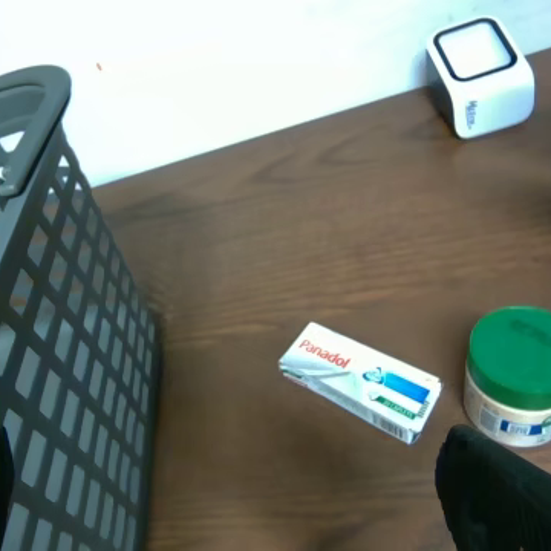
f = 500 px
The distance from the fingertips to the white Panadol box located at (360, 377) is 0.319 meters.
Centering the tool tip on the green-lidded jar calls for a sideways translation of 0.188 meters to the right.
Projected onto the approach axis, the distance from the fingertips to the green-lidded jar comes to 0.184 meters.
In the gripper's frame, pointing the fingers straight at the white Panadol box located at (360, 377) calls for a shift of 0.107 meters to the right and 0.172 meters down.
